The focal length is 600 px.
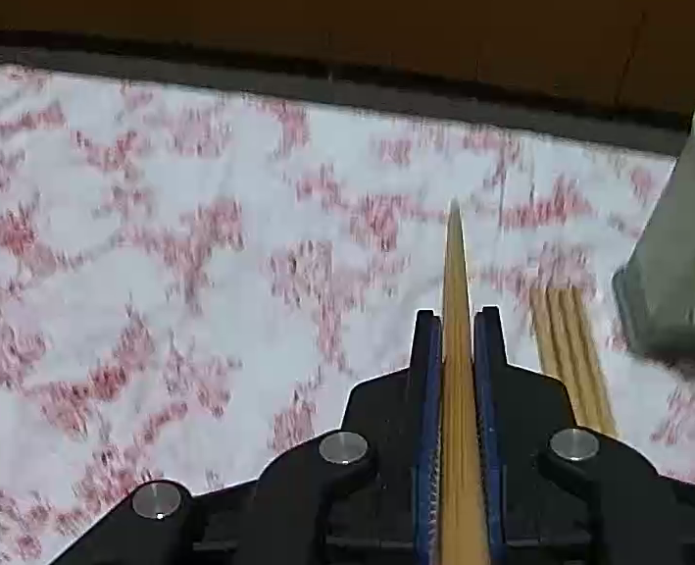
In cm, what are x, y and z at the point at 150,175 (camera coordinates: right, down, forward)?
(-11.1, -5.6, 32.3)

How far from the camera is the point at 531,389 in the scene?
0.291ft

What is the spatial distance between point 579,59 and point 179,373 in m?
1.40

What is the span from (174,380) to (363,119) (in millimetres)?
204

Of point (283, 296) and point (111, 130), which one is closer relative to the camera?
point (283, 296)

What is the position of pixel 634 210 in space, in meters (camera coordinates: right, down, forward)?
(0.168, -0.039, 0.326)

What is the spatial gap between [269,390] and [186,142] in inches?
6.64

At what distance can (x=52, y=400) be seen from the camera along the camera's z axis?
23.3 cm

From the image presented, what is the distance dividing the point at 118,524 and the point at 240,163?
0.29m

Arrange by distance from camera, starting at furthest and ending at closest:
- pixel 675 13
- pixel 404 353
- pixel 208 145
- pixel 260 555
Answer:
pixel 675 13 → pixel 208 145 → pixel 404 353 → pixel 260 555

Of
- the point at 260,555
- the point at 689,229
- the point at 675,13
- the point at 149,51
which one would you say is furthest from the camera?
the point at 149,51

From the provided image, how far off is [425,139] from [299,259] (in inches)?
4.81

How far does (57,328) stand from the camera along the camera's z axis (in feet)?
0.84

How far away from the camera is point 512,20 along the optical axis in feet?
4.28

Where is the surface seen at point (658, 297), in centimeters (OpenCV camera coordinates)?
(13.5, 1.0, 24.2)

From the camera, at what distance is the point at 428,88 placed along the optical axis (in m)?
1.50

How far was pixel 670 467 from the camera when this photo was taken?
22.2cm

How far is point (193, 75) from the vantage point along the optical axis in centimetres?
152.3

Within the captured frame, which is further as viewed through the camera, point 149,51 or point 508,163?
point 149,51

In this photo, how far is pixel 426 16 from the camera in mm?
1334

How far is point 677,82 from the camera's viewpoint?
4.378 feet

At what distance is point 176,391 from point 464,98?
141.8cm

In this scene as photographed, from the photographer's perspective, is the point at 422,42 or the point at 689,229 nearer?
the point at 689,229
